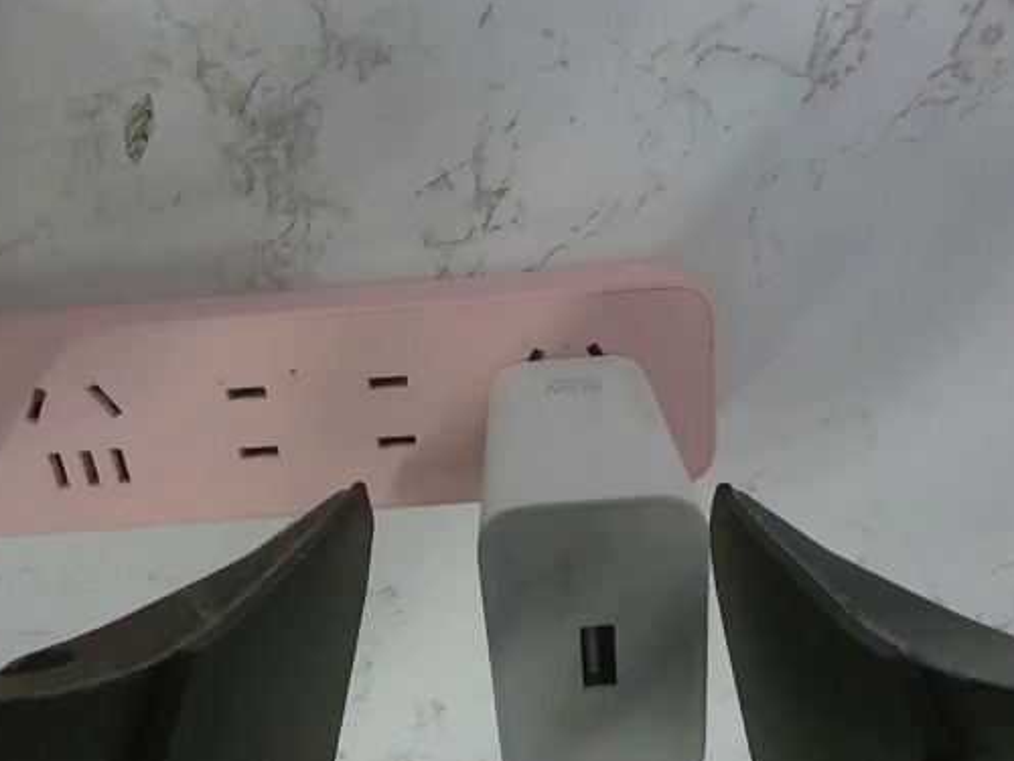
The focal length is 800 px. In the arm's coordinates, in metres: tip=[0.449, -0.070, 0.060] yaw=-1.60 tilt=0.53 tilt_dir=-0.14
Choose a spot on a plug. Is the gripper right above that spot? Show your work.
Plug: at (591, 552)
Where the gripper would land: (539, 514)
Error right in the picture: about 0.005 m
Error up in the picture: about 0.014 m (measured parallel to the ground, though from here the point appears below the landing spot)
Picture right, in the arm's axes = (cos(yaw), sin(yaw)) = (cos(-1.60), sin(-1.60)) = (-0.029, -1.000)
Picture up, in the arm's axes = (-sin(yaw), cos(yaw)) = (1.000, -0.029)
Move = error right * picture right + error up * picture up = 0.005 * (-0.029, -1.000) + 0.014 * (1.000, -0.029) = (0.014, -0.005) m
Goal = tip + move = (0.449, -0.070) + (0.014, -0.005) = (0.463, -0.075) m
Distance to move = sqrt(0.014^2 + (-0.005)^2) = 0.015 m
Lined up (within 0.02 m)? 0.015 < 0.02, so yes
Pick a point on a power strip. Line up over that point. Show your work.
Power strip: at (236, 406)
Where the gripper would land: (539, 514)
Error right in the picture: about -0.060 m
Error up in the picture: about 0.016 m
Picture right, in the arm's axes = (cos(yaw), sin(yaw)) = (cos(-1.60), sin(-1.60)) = (-0.029, -1.000)
Picture up, in the arm's axes = (-sin(yaw), cos(yaw)) = (1.000, -0.029)
Move = error right * picture right + error up * picture up = -0.060 * (-0.029, -1.000) + 0.016 * (1.000, -0.029) = (0.018, 0.060) m
Goal = tip + move = (0.449, -0.070) + (0.018, 0.060) = (0.467, -0.010) m
Distance to move = sqrt(0.018^2 + 0.060^2) = 0.063 m
Lined up to begin with (within 0.02 m)? 0.063 >= 0.02, so no
